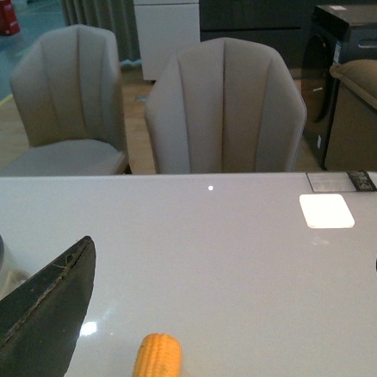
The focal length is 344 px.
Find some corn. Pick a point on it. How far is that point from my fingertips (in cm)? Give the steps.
Where the fingertips would meet: pixel (234, 251), depth: about 10.0 cm
Corn: pixel (157, 355), depth: about 36.9 cm
Forward = object depth - fingertip depth = 36.9 - 10.0 = 26.9 cm
Right of the fingertips: about -6.2 cm
Down from the fingertips: about 17.4 cm
Straight-line distance = sqrt(forward^2 + right^2 + down^2) = sqrt(26.9^2 + (-6.2)^2 + 17.4^2) = 32.6 cm
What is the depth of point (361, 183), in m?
0.744
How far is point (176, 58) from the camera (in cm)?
101.6
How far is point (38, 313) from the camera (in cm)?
7.1
